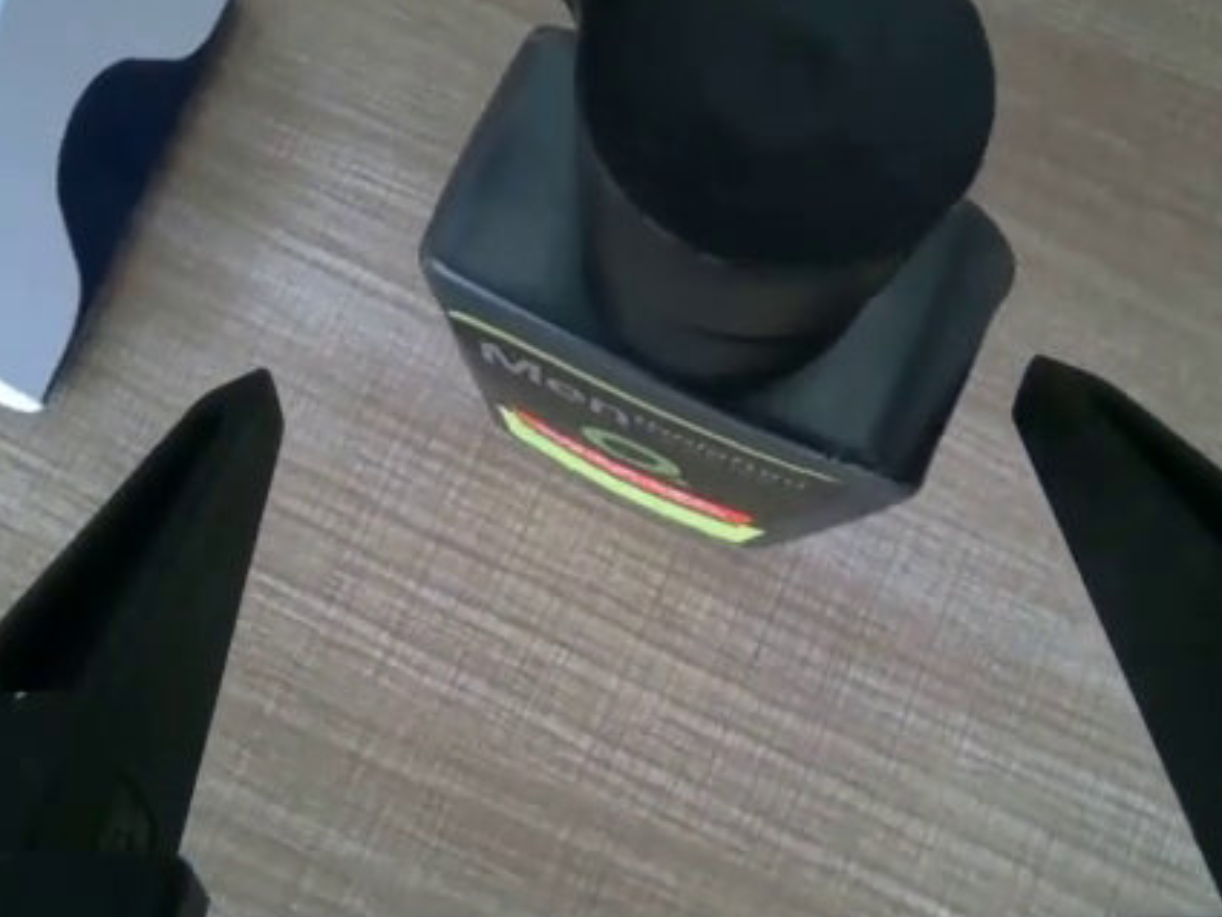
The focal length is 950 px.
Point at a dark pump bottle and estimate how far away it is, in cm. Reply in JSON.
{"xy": [719, 263], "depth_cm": 7.0}
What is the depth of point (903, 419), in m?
0.103
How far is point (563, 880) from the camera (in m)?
0.189
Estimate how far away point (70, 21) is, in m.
0.171
